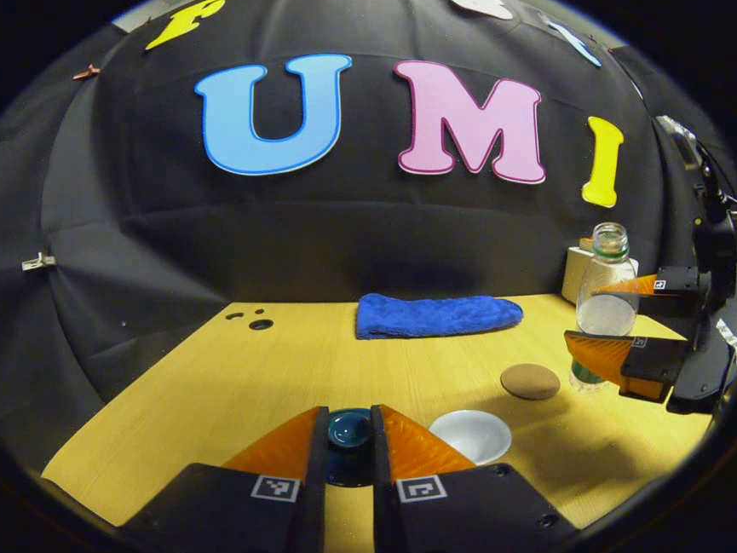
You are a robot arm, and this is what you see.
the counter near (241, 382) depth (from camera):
35.1 cm
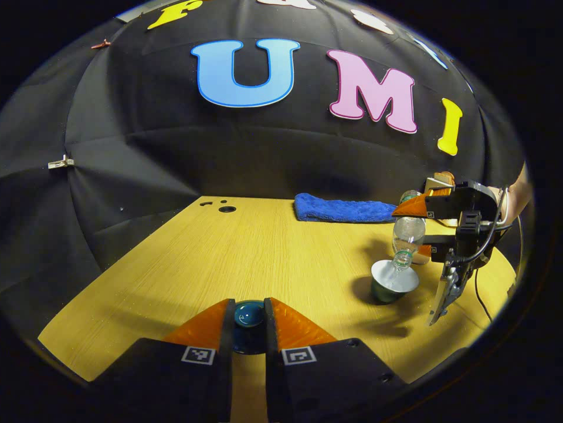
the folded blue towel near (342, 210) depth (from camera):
57.8 cm
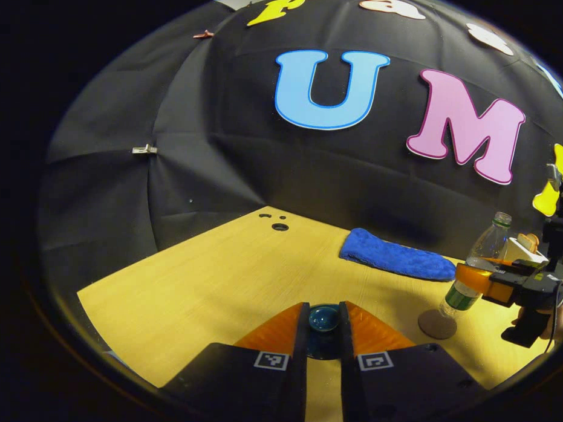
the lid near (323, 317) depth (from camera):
11.5 cm
